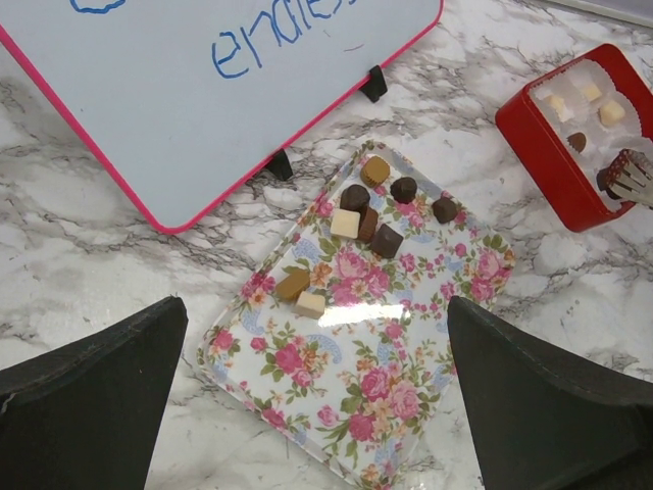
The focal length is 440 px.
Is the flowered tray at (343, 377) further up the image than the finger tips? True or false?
false

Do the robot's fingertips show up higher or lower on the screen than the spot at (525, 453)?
higher

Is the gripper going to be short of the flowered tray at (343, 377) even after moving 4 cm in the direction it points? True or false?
true

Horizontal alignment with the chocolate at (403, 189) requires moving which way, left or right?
right

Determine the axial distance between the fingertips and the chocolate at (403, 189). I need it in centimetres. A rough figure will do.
27 cm

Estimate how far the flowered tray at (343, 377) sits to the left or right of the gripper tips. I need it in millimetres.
14 mm right

